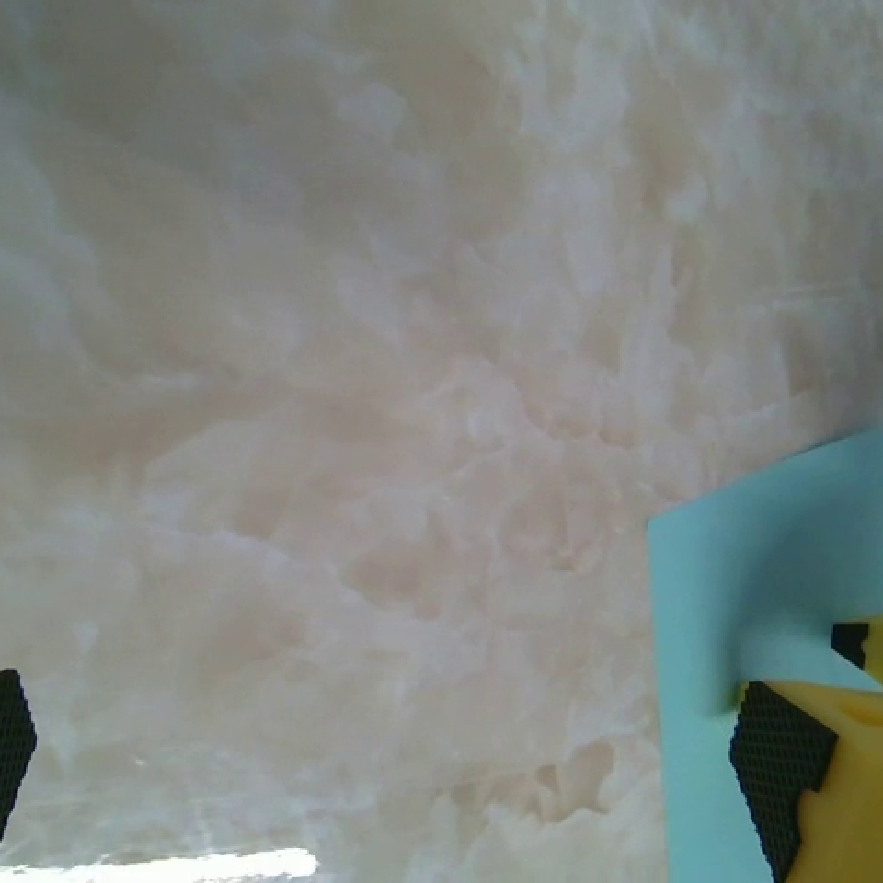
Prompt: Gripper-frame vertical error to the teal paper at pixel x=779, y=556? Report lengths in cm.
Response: The up/down offset of the teal paper at pixel x=779, y=556 from the tool axis, in the gripper frame, is 10.7 cm down.

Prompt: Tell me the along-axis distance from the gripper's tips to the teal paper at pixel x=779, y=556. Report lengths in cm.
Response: Depth-wise, along the approach, the teal paper at pixel x=779, y=556 lies in front of the fingers by 19.1 cm.

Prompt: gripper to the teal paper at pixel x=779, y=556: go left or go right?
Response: The teal paper at pixel x=779, y=556 lies to the gripper's right.

